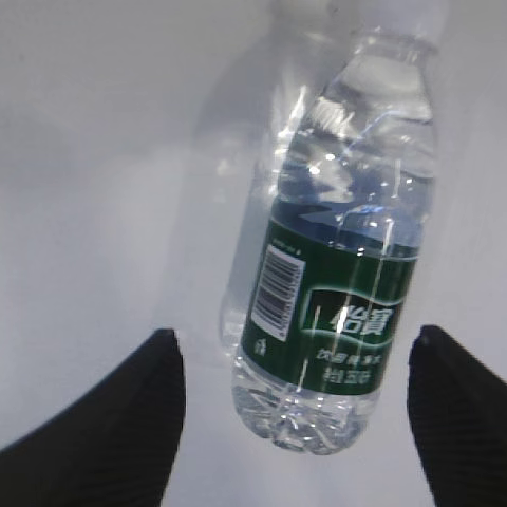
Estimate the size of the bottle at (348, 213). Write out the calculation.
Actual size ~ 15.8 cm
Edge pixels: (290, 449), (394, 34)
Apparent size = sqrt((394 - 290)**2 + (449 - 34)**2) = 428 px
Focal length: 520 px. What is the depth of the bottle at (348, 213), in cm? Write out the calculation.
Depth = focal length * actual size / apparent size = 520 * 15.8 / 428 = 19.2 cm
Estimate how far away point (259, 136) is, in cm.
22.5
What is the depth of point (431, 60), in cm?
22.7
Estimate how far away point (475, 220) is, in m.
0.25
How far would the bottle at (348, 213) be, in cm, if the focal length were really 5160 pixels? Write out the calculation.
Depth = focal length * actual size / apparent size = 5160 * 15.8 / 428 = 190.5 cm
